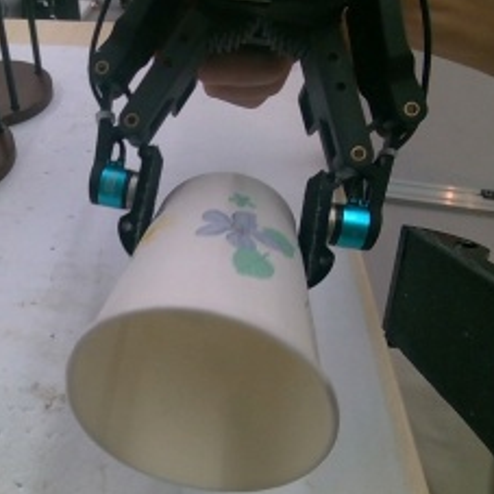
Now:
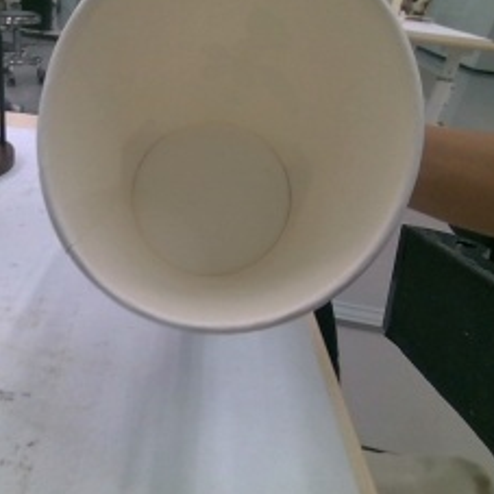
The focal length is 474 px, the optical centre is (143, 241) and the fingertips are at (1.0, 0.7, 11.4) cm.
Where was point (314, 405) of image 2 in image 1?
[355, 348]
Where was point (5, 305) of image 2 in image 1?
[68, 261]
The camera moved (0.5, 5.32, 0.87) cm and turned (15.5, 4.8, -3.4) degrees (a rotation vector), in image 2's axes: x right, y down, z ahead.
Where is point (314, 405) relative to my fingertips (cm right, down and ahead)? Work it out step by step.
In image 1: (355, 348)
Lens distortion: small
With the camera's turn undone = (355, 348) rotated by (-15.5, -4.8, 3.4) degrees = (318, 502)
Disparity in y = 502 − 405 = 97 px
Pixels from centre = 502 − 241 = 261 px
Depth = (focal length × move down − pixels from centre × move ahead) / disparity = (474 × 5.32 − 261 × 0.87) / 97 = (2521.68 − 227.07) / 97 = 2294.61 / 97 = 23.7 cm
Right of the camera = (x − centre x) × depth / focal length = (314 − 143) × 23.7 / 474 = 8.5 cm
Down from the camera = (y − centre y) × depth / focal length = (405 − 241) × 23.7 / 474 = 8.2 cm
Offset = (right, down, depth) − fingertips = (8.5, 8.2, 23.7) − (1.0, 0.7, 11.4) = (7.5, 7.5, 12.3) cm
Between the fingers? no
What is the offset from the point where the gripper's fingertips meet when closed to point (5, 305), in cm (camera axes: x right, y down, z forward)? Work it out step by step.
In image 1: (68, 261)
Lens distortion: small
With the camera's turn undone = (68, 261) rotated by (-15.5, -4.8, 3.4) degrees = (17, 390)
Disparity in y = 390 − 305 = 85 px
Pixels from centre = 390 − 241 = 149 px
Depth = (focal length × move down − pixels from centre × move ahead) / disparity = (474 × 5.32 − 149 × 0.87) / 85 = (2521.68 − 129.63) / 85 = 2392.05 / 85 = 28.1 cm
Right of the camera = (x − centre x) × depth / focal length = (5 − 143) × 28.1 / 474 = -8.2 cm
Down from the camera = (y − centre y) × depth / focal length = (305 − 241) × 28.1 / 474 = 3.8 cm
Offset = (right, down, depth) − fingertips = (-8.2, 3.8, 28.1) − (1.0, 0.7, 11.4) = (-9.2, 3.1, 16.7) cm
Between the fingers? no
